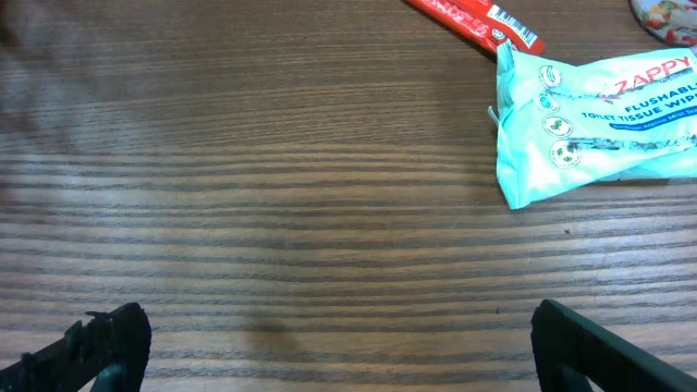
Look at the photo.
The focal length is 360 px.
I need the approach-axis distance from the fingertips to the teal wipes packet. Answer in cm. Use a full sentence.
Answer:
Only counting the approach direction, the teal wipes packet is forward of the fingertip plane by 10.3 cm.
Operator here: in the gripper camera, should I jog up or down to aim at the teal wipes packet? Use a full sentence.
Answer:
Judging by the wrist camera, the tool tip reaches alignment with the teal wipes packet by moving up.
Before grasping the teal wipes packet, does the gripper need to go left? Yes or no?
Answer:
No.
